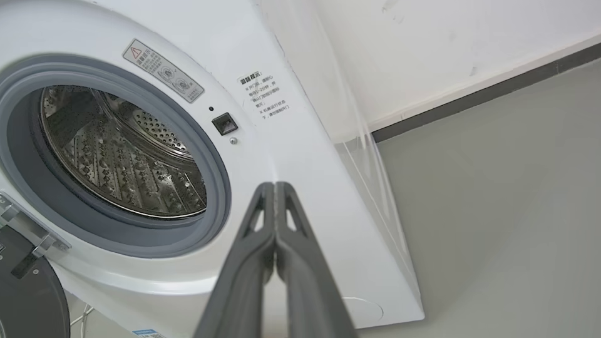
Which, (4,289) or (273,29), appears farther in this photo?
(4,289)

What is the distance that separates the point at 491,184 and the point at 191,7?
0.70 metres

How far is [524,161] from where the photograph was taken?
2.323ft

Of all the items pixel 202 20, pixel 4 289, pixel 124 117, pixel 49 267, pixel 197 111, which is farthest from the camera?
pixel 124 117

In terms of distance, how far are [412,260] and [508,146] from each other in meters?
0.37

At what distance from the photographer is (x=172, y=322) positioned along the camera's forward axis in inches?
24.06

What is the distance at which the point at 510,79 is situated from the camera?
0.86 meters

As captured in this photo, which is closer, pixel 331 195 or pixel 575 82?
pixel 331 195

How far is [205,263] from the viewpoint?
0.50 meters

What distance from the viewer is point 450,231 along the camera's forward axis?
670 millimetres

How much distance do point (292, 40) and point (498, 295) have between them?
530 mm

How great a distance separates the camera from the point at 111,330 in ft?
3.04

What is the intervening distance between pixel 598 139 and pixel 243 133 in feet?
2.43

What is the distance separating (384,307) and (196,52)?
0.47 m

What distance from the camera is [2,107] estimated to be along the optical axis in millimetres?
337

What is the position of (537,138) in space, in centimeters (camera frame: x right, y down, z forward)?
(53.5, -6.9, 73.5)

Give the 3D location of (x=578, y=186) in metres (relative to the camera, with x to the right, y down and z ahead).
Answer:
(0.521, 0.032, 0.608)

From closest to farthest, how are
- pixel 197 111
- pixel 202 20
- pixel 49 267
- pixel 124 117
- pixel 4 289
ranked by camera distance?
pixel 202 20, pixel 197 111, pixel 4 289, pixel 49 267, pixel 124 117

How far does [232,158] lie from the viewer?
370 mm

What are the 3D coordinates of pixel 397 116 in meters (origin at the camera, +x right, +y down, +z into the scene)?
(0.291, -0.159, 0.966)

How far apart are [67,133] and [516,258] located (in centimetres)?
87.0

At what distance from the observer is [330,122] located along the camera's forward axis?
366mm
